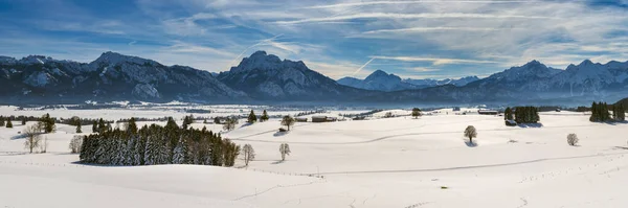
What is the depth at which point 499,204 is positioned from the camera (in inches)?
1303

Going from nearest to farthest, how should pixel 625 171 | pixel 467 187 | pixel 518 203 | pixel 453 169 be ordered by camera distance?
pixel 518 203, pixel 625 171, pixel 467 187, pixel 453 169

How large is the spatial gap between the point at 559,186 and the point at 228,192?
1349 inches

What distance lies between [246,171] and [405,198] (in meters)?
26.2

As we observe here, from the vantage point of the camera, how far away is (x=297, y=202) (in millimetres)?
38594

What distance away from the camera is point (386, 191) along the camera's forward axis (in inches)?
1791

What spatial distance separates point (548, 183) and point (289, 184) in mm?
29936

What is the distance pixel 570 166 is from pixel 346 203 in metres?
53.4

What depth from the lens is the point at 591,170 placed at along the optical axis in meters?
46.3

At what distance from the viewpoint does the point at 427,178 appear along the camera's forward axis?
64.9 metres

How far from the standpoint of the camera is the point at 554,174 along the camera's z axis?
5434cm

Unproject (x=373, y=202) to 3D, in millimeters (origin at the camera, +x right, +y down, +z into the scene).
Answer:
(5901, 9818, 38438)

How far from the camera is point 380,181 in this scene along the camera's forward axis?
5931 centimetres

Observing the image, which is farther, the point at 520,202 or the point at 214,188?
the point at 214,188

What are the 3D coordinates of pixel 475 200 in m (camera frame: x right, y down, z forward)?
(15.26, 9.09, 36.34)

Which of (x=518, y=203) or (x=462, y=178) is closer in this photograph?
(x=518, y=203)

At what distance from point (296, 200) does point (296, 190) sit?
18.2 ft

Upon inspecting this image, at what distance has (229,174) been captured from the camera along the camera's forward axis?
177 feet

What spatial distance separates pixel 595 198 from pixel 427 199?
45.3 ft

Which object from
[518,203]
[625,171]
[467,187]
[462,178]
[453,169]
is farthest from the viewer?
[453,169]

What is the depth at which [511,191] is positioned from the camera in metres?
40.0

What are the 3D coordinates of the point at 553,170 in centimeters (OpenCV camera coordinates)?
(4086, 1145, 6581)

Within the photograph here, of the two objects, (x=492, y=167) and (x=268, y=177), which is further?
(x=492, y=167)
